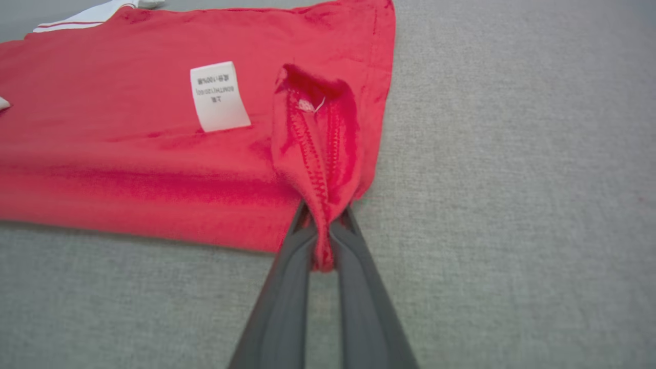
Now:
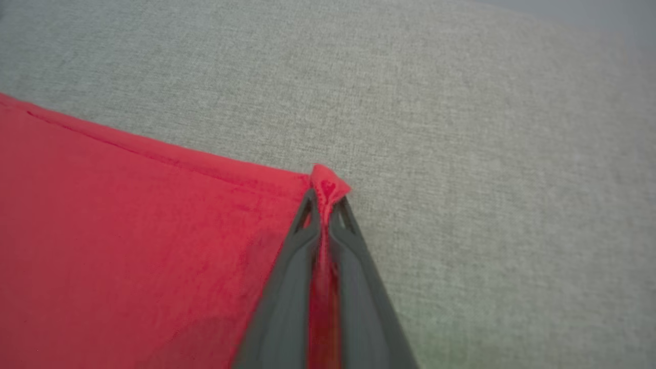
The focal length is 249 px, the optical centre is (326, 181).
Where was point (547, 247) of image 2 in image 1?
[487, 40]
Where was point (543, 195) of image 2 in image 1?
[482, 26]
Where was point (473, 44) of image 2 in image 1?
out of view
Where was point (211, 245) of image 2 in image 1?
[316, 49]
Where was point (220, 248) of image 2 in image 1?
[320, 50]
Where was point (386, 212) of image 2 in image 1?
[399, 36]
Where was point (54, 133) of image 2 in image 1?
[220, 30]
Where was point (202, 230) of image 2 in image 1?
[310, 46]
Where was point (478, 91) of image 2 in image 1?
out of view
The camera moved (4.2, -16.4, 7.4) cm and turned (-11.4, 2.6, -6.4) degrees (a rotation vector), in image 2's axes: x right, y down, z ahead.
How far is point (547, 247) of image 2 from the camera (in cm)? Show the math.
Match in image 1: (487, 40)
Lens distortion: too large to triangulate
Depth by eye: about 10.3 cm
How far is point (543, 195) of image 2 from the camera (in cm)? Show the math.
Match in image 1: (482, 26)
Lens distortion: too large to triangulate
Depth by eye: about 11.2 cm
